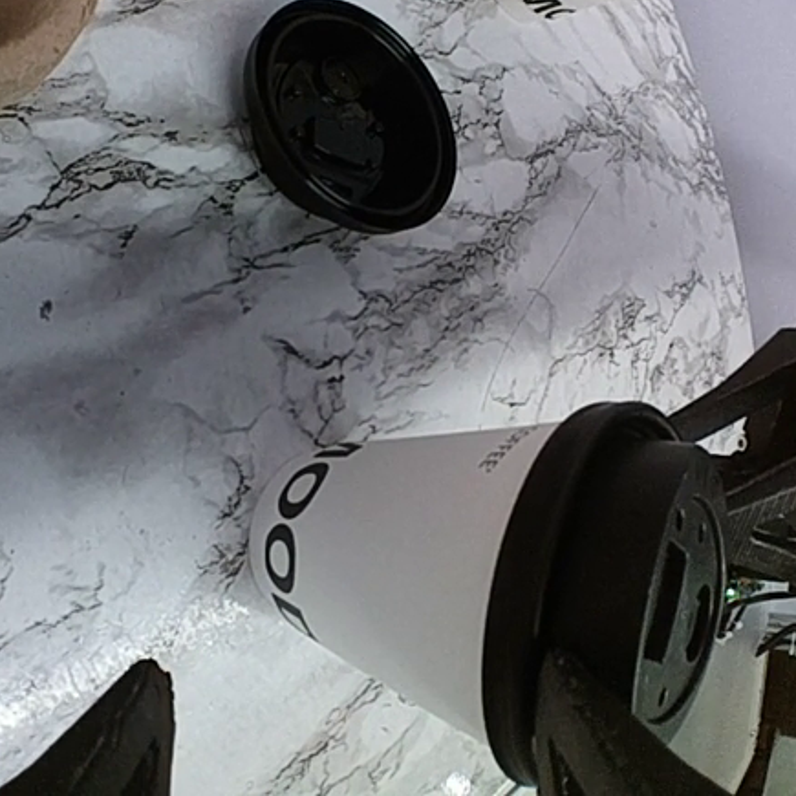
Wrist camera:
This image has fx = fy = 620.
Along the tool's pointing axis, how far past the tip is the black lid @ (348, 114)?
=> Approx. 17.8 centimetres.
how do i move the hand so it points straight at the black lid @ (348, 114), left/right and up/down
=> I'd say 0.1 centimetres left and 8.3 centimetres up.
